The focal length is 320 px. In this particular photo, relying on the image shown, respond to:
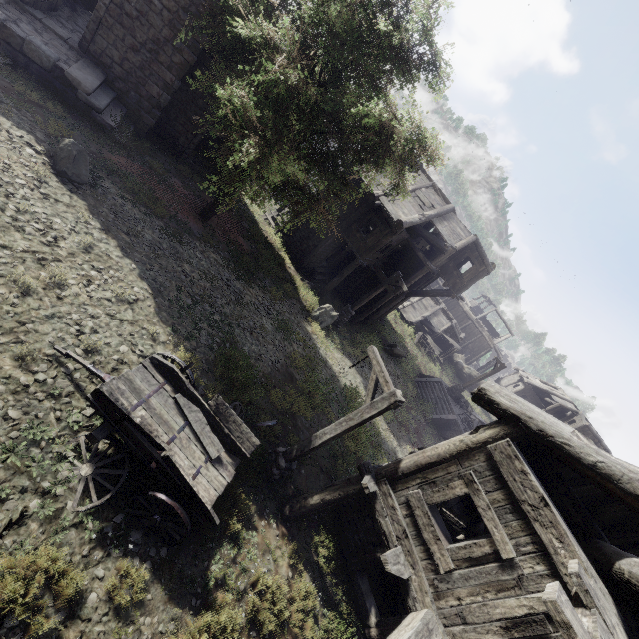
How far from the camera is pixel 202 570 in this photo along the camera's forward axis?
5938mm

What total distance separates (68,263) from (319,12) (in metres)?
9.05

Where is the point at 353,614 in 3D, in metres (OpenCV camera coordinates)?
(0.89, 7.65, 8.29)

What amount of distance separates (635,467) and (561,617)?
3166 millimetres

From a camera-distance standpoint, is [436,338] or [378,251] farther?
[436,338]

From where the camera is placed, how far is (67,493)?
5.00 m

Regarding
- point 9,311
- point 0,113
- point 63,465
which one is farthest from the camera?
point 0,113

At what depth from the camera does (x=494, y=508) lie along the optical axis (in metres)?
5.71

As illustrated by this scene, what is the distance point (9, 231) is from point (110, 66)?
1078 centimetres

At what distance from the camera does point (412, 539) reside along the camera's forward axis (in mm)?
6406

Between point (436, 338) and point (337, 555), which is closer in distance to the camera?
point (337, 555)

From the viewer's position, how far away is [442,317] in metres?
38.3

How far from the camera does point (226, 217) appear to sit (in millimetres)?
17031

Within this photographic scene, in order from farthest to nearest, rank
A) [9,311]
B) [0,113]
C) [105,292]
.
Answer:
[0,113], [105,292], [9,311]

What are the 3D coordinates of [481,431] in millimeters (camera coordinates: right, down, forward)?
(3112, 2155, 6129)

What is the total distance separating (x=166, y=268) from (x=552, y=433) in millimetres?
10830

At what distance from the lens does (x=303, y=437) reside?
429 inches

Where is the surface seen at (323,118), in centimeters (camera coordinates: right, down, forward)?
(14, -637, 1011)

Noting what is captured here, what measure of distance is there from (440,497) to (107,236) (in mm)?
10684

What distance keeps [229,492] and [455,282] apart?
63.3 ft

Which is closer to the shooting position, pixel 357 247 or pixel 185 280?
pixel 185 280

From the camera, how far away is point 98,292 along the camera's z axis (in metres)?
7.73

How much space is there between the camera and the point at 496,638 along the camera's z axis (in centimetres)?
518
